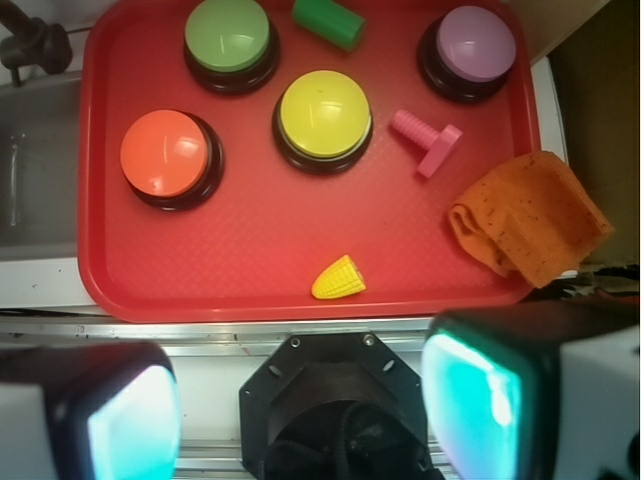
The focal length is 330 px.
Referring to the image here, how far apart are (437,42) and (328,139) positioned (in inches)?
5.13

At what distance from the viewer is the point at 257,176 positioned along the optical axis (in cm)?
29.4

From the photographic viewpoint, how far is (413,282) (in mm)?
289

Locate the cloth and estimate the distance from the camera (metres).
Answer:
(529,216), 0.262 metres

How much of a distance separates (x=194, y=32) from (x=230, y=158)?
0.11 metres

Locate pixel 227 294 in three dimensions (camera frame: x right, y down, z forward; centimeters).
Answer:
(-6.7, 4.4, 29.0)

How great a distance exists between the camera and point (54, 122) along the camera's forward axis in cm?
31.0

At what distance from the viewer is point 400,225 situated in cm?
29.2

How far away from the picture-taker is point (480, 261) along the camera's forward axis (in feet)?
0.93

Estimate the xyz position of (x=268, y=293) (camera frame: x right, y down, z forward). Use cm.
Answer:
(-3.1, 4.3, 29.0)

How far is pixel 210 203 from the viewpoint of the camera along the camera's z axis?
0.29m

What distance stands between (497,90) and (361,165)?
0.469 feet

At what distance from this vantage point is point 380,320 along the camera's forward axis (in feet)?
0.92

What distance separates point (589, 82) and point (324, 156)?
9.93 inches

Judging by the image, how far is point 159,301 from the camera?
0.942ft
